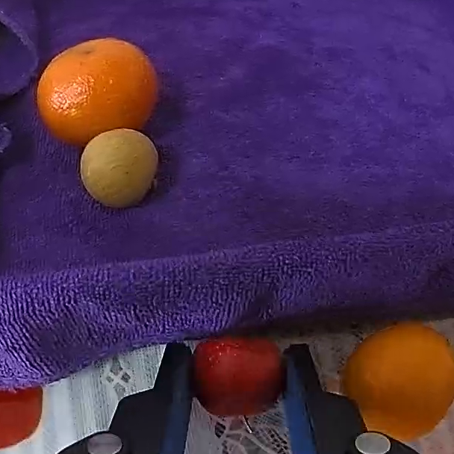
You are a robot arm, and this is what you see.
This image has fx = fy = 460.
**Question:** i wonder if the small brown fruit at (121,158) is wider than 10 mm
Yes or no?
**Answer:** Yes

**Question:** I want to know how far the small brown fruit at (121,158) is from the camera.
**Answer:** 132 mm

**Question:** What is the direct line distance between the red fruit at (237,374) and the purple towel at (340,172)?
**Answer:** 92 mm

